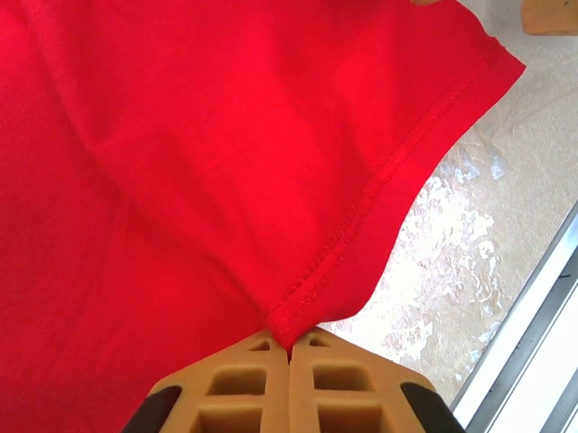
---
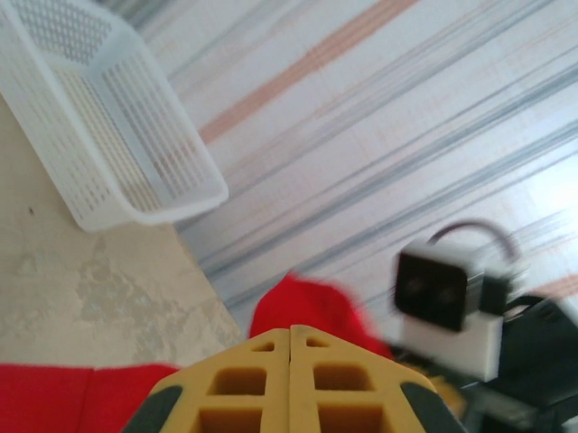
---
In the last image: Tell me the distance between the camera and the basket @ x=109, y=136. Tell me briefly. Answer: Its depth is about 22.2 inches.
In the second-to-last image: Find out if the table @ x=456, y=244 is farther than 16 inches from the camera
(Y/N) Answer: N
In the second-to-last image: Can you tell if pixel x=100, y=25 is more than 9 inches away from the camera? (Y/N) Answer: N
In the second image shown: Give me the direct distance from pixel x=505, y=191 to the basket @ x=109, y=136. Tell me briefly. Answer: Somewhere around 25.2 inches.
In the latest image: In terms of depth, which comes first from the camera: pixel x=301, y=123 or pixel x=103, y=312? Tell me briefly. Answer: Pixel x=103, y=312 is closest.
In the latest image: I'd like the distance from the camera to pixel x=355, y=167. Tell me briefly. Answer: It's about 23.4 inches away.
